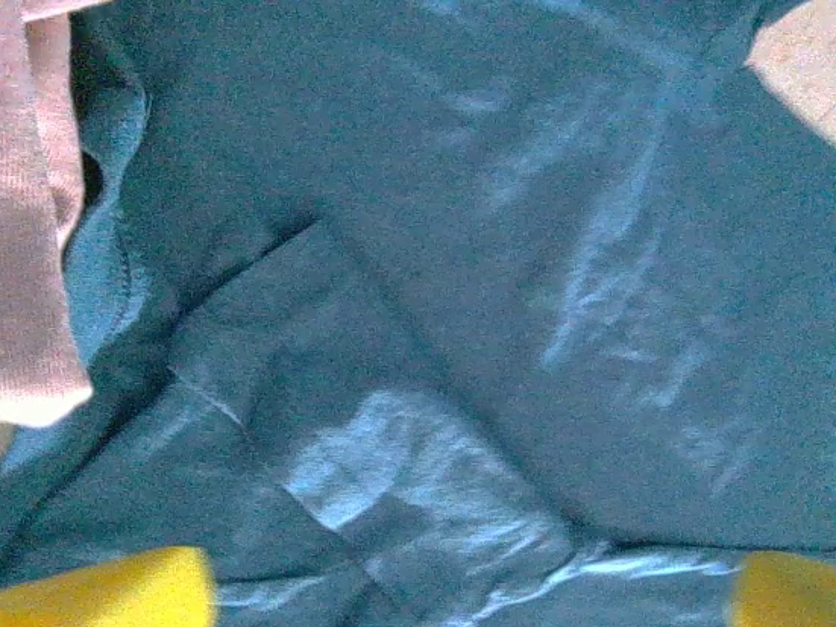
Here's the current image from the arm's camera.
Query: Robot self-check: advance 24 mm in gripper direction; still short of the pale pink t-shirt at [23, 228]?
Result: yes
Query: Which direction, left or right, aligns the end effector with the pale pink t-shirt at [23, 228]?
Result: left
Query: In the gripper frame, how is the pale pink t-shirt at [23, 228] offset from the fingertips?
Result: left: 83 mm, up: 46 mm and forward: 39 mm
